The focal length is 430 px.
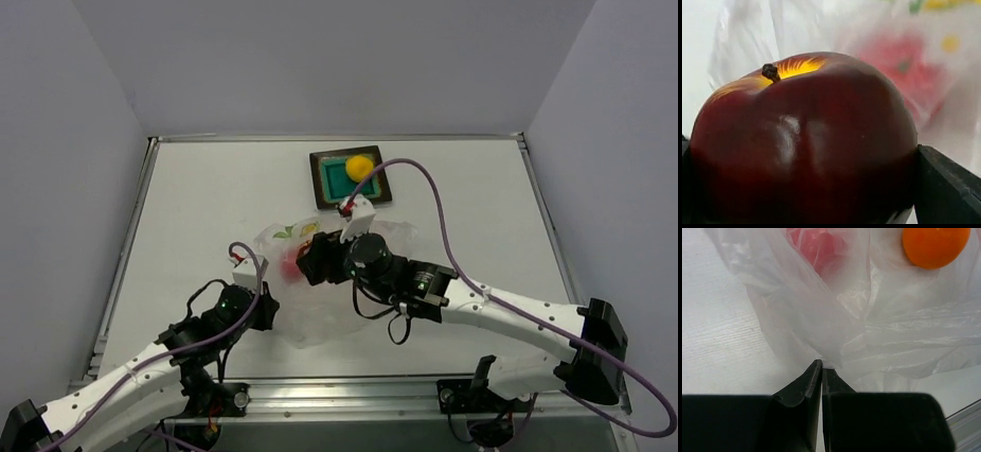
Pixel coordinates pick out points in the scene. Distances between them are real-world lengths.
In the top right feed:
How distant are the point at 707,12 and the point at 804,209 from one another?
0.413 meters

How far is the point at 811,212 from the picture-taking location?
11.0cm

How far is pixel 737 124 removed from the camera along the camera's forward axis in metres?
0.116

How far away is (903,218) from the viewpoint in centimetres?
13.7

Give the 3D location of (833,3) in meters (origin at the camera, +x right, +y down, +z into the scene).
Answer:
(0.003, -0.107, 0.420)

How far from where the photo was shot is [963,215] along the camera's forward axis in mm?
98

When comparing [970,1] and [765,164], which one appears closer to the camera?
[765,164]

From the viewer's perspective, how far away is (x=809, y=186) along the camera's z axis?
4.25 inches

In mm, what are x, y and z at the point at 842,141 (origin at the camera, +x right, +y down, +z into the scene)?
(3, 8, 110)

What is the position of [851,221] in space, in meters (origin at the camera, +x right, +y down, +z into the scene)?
(0.005, 0.029, 0.114)

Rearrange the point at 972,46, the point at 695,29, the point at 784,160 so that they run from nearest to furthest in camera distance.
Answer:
1. the point at 784,160
2. the point at 972,46
3. the point at 695,29

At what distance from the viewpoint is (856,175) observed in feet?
0.364

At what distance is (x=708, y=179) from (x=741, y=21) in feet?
1.172

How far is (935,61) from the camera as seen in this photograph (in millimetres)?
364

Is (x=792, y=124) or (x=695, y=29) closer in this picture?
(x=792, y=124)

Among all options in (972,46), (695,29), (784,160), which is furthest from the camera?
(695,29)

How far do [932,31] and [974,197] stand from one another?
0.978 feet

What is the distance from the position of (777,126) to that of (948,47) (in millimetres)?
285

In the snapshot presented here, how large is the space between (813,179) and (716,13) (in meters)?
0.405

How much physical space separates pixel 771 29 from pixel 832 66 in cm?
32.4

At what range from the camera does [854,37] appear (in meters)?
0.400

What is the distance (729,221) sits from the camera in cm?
12.3
